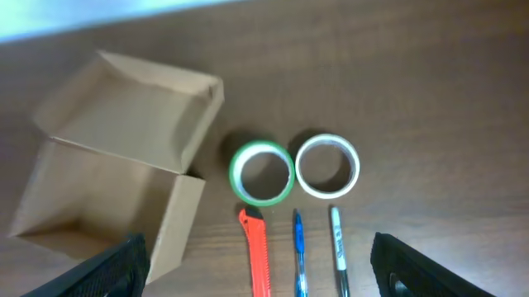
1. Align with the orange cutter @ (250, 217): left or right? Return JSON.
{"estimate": "left"}
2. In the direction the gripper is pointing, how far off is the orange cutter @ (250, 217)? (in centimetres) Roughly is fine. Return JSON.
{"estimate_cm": 24}
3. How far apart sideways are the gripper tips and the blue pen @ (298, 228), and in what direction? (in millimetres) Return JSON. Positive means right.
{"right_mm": 51}
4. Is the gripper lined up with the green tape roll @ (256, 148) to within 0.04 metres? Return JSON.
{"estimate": false}
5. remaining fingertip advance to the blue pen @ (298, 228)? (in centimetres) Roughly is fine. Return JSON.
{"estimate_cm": 23}
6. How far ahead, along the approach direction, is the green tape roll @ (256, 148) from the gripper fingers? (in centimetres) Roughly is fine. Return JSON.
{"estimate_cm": 27}
